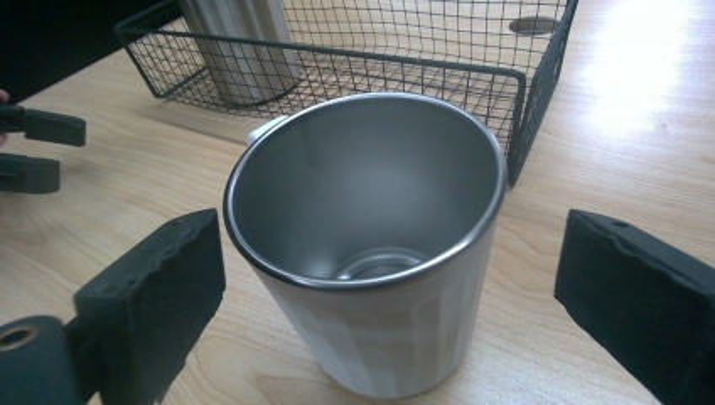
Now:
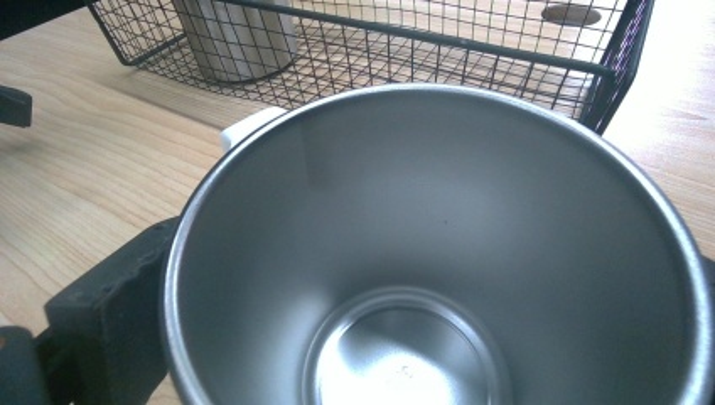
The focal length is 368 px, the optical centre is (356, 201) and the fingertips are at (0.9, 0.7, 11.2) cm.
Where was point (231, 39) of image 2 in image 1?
[245, 70]
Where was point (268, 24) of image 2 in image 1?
[274, 56]
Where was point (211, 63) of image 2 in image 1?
[229, 90]
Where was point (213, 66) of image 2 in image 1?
[231, 93]
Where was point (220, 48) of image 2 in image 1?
[236, 77]
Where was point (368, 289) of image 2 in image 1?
[358, 252]
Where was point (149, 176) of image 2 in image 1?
[185, 184]
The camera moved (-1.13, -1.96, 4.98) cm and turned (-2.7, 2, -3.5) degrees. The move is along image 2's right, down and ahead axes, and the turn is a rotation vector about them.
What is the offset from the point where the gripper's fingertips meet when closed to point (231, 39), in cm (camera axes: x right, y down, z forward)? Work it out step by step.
Match in image 1: (245, 70)
Lens distortion: small
Corrected for the turn = (245, 70) rotated by (2.7, -2, 3.5) degrees = (238, 41)
Shift in x = 238 − 231 = 7 px, too small to triangulate
Depth by eye ≈ 27.5 cm
Right of the camera = (x − centre x) × depth ÷ focal length = (231 − 356) × 27.5 ÷ 368 = -9.3 cm
Down from the camera = (y − centre y) × depth ÷ focal length = (39 − 201) × 27.5 ÷ 368 = -12.1 cm
Offset = (right, down, depth) − fingertips = (-9.3, -12.1, 27.5) − (0.9, 0.7, 11.2) = (-10.2, -12.8, 16.3) cm
If I closed now, would that point be between the fingertips? no
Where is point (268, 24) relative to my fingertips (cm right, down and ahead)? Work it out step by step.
Match in image 1: (274, 56)
Lens distortion: small
Corrected for the turn = (274, 56) rotated by (2.7, -2, 3.5) degrees = (268, 29)
Shift in y = 29 − 24 = 5 px, too small to triangulate
Depth by eye ≈ 28.5 cm
Right of the camera ≈ -6.9 cm
Down from the camera ≈ -13.9 cm
Offset = (right, down, depth) − fingertips = (-6.9, -13.9, 28.5) − (0.9, 0.7, 11.2) = (-7.8, -14.6, 17.3) cm
If I closed now, would that point be between the fingertips? no
